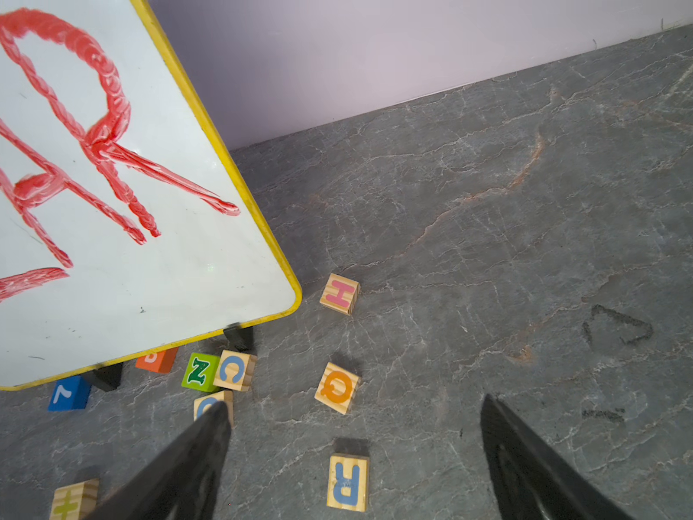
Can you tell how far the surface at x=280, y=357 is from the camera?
28.2 cm
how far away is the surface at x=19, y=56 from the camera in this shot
15.1 cm
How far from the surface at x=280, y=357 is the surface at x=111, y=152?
19.7 cm
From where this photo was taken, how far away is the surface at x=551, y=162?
29.7 cm
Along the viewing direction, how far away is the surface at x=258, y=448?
25.6 cm
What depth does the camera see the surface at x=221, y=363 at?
27.8 cm
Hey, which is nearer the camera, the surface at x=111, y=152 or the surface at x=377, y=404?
the surface at x=111, y=152
